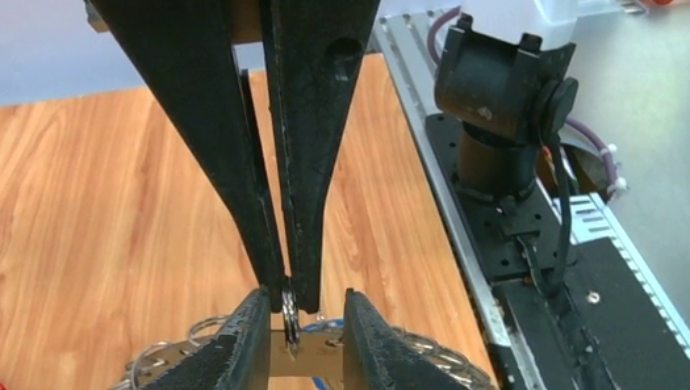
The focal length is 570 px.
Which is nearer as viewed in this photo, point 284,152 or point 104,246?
point 284,152

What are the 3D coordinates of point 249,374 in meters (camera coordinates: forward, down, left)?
(0.095, 0.031, 0.017)

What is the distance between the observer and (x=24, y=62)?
2.220 feet

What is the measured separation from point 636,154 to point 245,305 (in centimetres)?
48.1

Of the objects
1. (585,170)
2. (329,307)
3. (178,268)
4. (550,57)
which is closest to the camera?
(550,57)

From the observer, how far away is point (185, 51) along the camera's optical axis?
10.0 cm

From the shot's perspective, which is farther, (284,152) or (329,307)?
(329,307)

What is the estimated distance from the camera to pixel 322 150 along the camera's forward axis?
12.5 centimetres

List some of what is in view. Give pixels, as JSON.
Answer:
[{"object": "keyring", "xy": [288, 302]}]

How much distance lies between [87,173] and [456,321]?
372 mm

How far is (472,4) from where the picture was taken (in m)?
0.384

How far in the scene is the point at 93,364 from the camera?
0.388 metres

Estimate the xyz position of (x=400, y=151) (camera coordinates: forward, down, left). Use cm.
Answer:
(53.7, -4.0, -5.0)

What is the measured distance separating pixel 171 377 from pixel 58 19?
0.681 m

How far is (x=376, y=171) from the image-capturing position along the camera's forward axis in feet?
1.701

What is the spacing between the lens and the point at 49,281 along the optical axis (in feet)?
1.456

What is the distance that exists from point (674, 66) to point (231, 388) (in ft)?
2.144

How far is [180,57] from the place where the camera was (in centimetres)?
10.1
